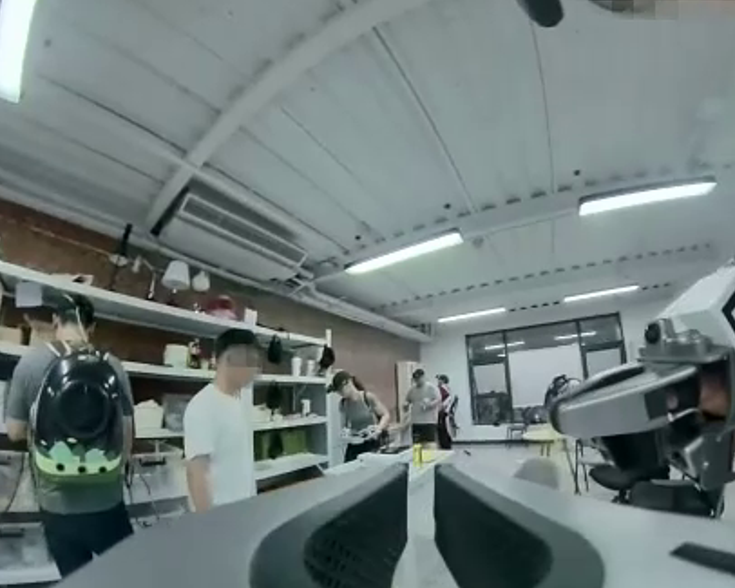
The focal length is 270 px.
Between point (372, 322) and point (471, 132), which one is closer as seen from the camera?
point (471, 132)

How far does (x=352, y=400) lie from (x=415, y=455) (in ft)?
3.336

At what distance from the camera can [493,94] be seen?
1.449 m

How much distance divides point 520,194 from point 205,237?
286.3 centimetres

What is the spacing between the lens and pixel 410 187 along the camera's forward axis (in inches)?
91.73

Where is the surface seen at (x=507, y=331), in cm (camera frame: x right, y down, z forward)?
(303.6, 77.7, 539.8)

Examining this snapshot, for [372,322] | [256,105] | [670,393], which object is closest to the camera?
[670,393]

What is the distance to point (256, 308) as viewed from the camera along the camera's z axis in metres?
3.230

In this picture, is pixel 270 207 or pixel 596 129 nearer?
pixel 596 129

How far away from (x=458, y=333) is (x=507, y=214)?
3999mm

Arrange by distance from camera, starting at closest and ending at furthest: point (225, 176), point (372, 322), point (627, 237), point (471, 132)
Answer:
1. point (471, 132)
2. point (225, 176)
3. point (627, 237)
4. point (372, 322)

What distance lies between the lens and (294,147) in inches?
76.98

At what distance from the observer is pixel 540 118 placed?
1.522 m

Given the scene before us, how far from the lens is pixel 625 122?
1.315 meters

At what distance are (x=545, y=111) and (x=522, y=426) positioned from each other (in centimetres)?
553.2

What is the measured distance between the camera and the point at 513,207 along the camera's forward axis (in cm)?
235.9

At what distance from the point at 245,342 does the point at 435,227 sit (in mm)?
2223

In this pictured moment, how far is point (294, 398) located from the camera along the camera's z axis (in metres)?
3.152

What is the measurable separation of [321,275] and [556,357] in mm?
4858

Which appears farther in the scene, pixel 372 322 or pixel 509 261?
pixel 372 322

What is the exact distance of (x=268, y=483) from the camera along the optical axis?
2517mm

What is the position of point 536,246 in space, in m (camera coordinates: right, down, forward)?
(2.098, -0.659, 3.063)

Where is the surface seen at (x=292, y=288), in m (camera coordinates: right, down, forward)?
(-0.949, -0.078, 3.503)
